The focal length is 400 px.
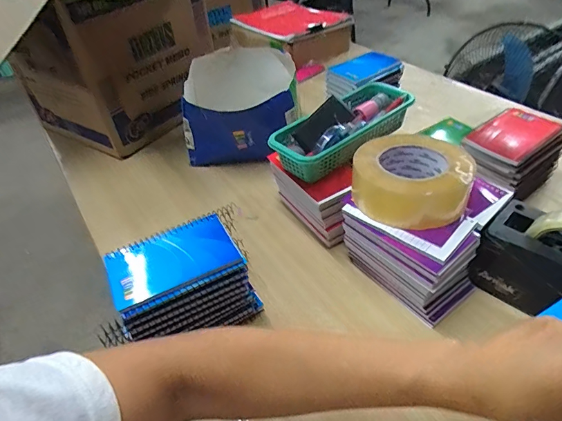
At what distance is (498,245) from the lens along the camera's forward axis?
1.492ft

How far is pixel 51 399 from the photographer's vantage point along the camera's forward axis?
21.7cm

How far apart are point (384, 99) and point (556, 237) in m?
0.304

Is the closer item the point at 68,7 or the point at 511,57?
the point at 68,7

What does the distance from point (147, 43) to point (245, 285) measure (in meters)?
0.601

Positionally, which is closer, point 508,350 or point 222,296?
point 508,350

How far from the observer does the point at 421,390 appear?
0.279 m

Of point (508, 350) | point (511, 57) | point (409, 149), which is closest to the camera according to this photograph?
point (508, 350)

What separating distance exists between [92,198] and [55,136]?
0.189 meters

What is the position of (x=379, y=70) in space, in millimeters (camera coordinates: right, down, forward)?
(208, -296, 834)

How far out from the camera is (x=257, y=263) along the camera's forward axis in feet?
1.848

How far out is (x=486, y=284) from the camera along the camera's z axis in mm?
483

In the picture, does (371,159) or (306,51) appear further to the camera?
(306,51)

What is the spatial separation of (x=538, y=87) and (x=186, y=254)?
2.497 m

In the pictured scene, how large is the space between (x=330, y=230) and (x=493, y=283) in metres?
0.209

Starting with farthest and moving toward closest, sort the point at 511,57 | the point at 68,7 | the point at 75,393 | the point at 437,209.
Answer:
the point at 511,57 → the point at 68,7 → the point at 437,209 → the point at 75,393

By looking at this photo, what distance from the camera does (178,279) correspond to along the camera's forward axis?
0.401 metres

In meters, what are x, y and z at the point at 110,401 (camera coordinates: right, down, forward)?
(-0.102, 0.114, 0.236)

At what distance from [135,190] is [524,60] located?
39.74 inches

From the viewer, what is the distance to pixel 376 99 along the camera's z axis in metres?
0.610

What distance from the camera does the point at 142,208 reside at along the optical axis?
2.832 feet

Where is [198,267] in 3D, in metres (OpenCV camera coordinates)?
(-0.086, 0.059, 0.412)

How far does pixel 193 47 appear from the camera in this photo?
874 mm
